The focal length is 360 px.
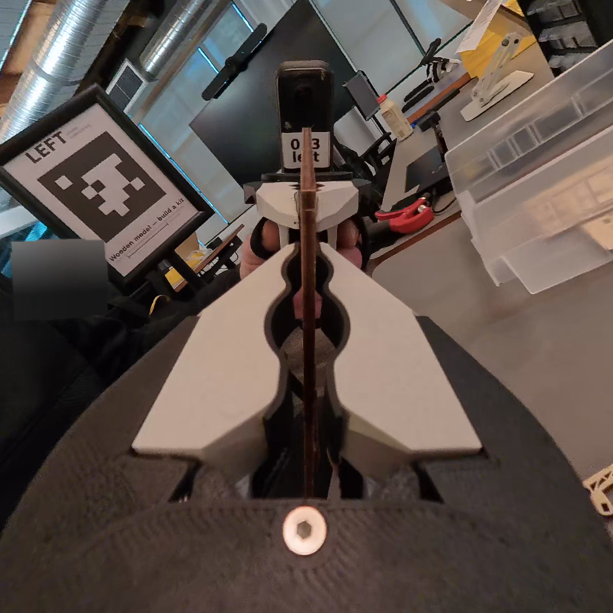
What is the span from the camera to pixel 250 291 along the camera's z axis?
0.104m

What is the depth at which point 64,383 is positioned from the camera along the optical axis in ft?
0.981

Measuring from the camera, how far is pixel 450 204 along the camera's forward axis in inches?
21.90

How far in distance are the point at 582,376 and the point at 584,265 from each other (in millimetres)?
110

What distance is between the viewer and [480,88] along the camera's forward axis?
96.8cm

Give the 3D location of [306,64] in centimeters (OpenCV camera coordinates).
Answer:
(0.0, -18.1, 25.5)

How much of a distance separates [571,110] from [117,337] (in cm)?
55.2

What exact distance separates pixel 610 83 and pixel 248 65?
12.151ft

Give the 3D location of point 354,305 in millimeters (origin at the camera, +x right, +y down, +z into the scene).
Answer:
(13, -1, 99)

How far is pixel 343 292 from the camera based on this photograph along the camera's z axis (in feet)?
0.343

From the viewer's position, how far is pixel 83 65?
3.178 meters

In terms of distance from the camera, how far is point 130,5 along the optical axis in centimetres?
359.6

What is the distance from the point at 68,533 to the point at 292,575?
1.32 inches

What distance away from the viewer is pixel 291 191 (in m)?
0.195

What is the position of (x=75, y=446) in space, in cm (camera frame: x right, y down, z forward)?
(-4.1, 2.4, 6.6)

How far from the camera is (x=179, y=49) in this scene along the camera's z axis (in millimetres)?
4171

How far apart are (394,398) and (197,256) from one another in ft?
10.129
